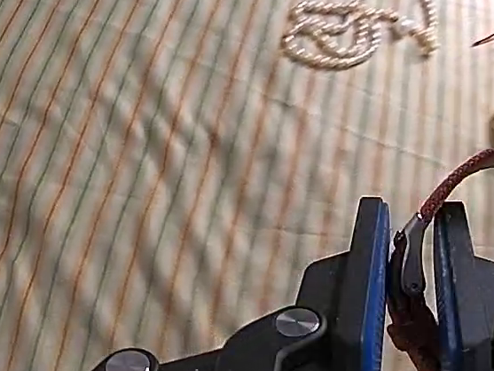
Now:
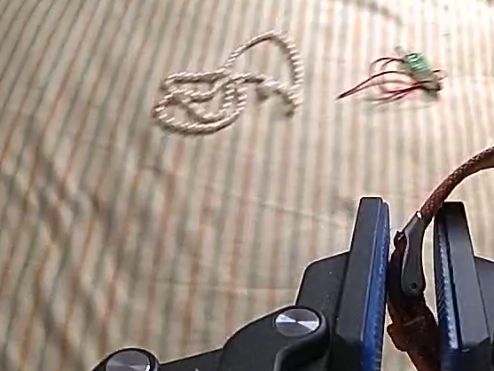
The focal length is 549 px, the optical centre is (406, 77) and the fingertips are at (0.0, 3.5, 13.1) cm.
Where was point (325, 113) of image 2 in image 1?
[461, 59]
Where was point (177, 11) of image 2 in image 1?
out of view
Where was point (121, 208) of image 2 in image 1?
[244, 144]
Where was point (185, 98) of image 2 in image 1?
[316, 29]
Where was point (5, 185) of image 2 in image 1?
[104, 111]
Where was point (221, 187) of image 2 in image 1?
[355, 128]
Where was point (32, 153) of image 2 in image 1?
[139, 77]
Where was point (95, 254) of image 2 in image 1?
[211, 196]
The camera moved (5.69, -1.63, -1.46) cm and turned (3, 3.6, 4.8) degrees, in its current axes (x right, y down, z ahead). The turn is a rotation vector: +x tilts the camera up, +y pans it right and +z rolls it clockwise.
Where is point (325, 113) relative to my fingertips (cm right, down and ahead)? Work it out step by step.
Match in image 1: (461, 59)
Lens distortion: small
With the camera's turn undone = (461, 59) rotated by (-3, -3.6, -4.8) degrees = (426, 85)
Disparity in x = 426 - 325 = 101 px
Pixels from centre = 426 - 406 = 20 px
Depth = (focal length * move right - pixels from centre * move ahead) / disparity = (549 * 5.69 - 20 * (-1.46)) / 101 = (3123.81 - (-29.2)) / 101 = 3153.01 / 101 = 31.2 cm
Right of the camera = (x - centre x) * depth / focal length = (325 - 406) * 31.2 / 549 = -4.6 cm
Down from the camera = (y - centre y) * depth / focal length = (113 - 77) * 31.2 / 549 = 2.0 cm
From the fingertips = (right, down, depth) - fingertips = (-4.6, 2.0, 31.2) - (0.0, 3.5, 13.1) = (-4.6, -1.5, 18.1) cm
Between the fingers? no
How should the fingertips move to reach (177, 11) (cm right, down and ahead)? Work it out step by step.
Match in image 1: out of view, so can't triangulate
Estimated depth ~ 31.0 cm
Right of the camera ~ -13.8 cm
Down from the camera ~ -3.9 cm
From the fingertips = (right, down, depth) - fingertips = (-13.8, -3.9, 31.0) - (0.0, 3.5, 13.1) = (-13.8, -7.4, 17.9) cm
Between the fingers? no
